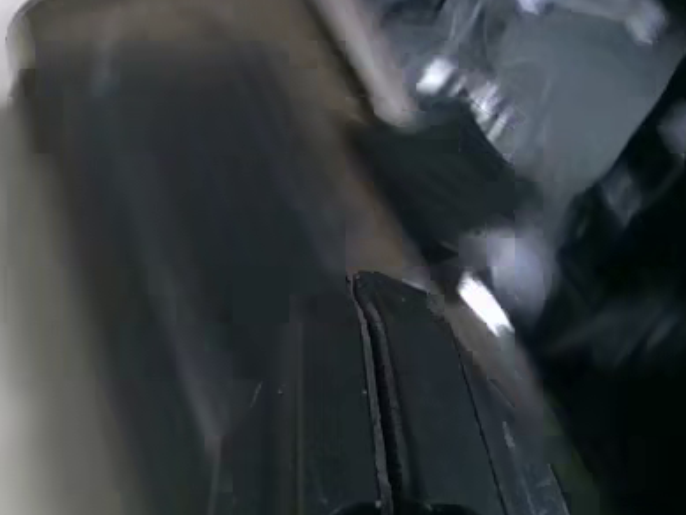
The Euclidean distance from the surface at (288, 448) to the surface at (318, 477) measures 0.004 meters.
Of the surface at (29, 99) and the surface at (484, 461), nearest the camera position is the surface at (484, 461).
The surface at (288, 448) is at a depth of 0.064 meters.
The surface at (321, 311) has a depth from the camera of 0.079 meters.
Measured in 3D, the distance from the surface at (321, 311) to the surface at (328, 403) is 0.014 meters.
